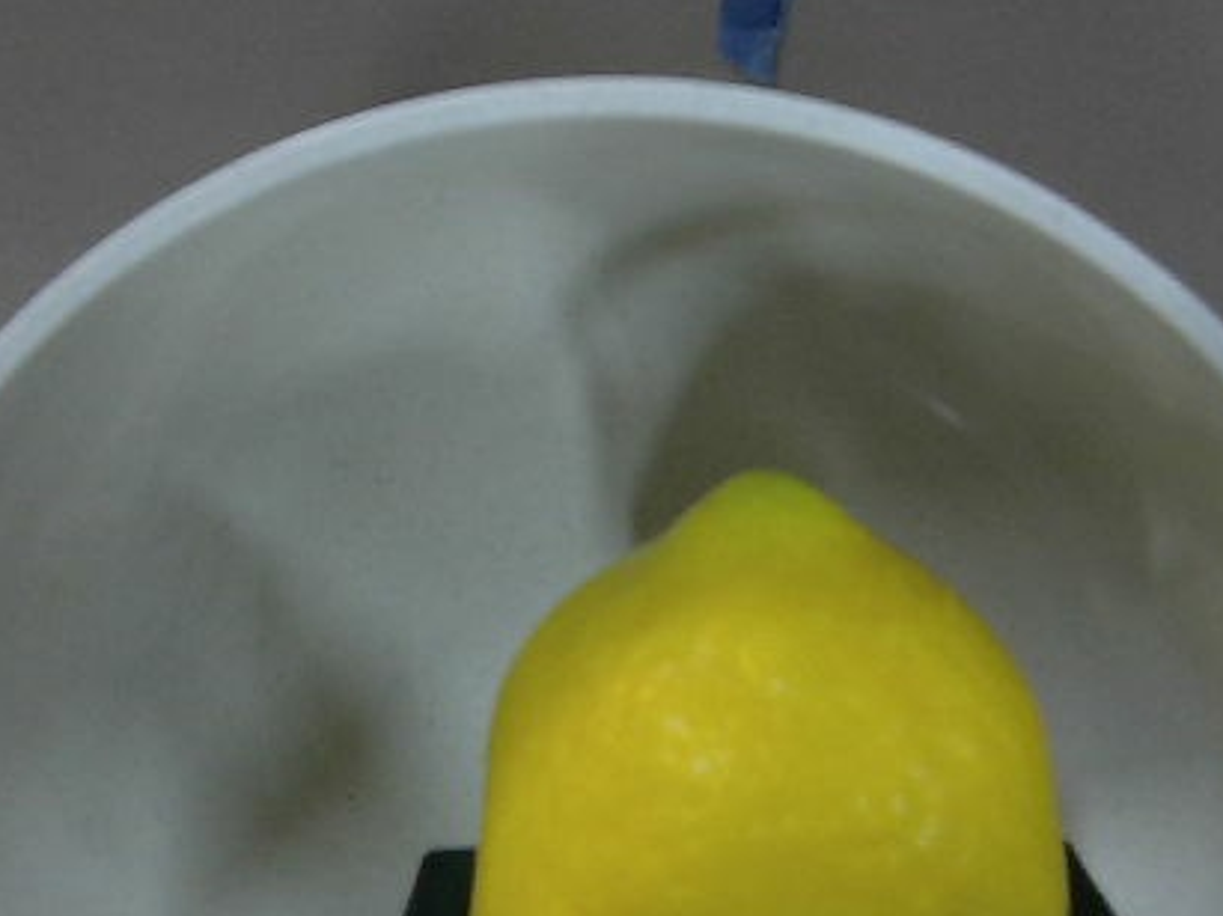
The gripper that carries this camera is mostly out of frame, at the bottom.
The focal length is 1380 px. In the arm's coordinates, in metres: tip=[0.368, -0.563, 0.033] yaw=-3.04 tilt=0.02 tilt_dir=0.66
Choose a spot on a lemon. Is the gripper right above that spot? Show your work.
Lemon: pixel (769, 869)
Where the gripper would land: (741, 914)
Error right in the image ≈ 0.001 m
Error up in the image ≈ 0.021 m
Image right, in the arm's axes = (cos(yaw), sin(yaw)) = (cos(-3.04), sin(-3.04)) = (-0.995, -0.101)
Image up, in the arm's axes = (-sin(yaw), cos(yaw)) = (0.101, -0.995)
Move = error right × image right + error up × image up = 0.001 × (-0.995, -0.101) + 0.021 × (0.101, -0.995) = (0.001, -0.021) m
Goal = tip + move = (0.368, -0.563) + (0.001, -0.021) = (0.369, -0.584) m
Length of the move = √(0.001² + (-0.021)²) = 0.021 m
Lined up (within 0.02 m)? 0.021 ≥ 0.02, so no
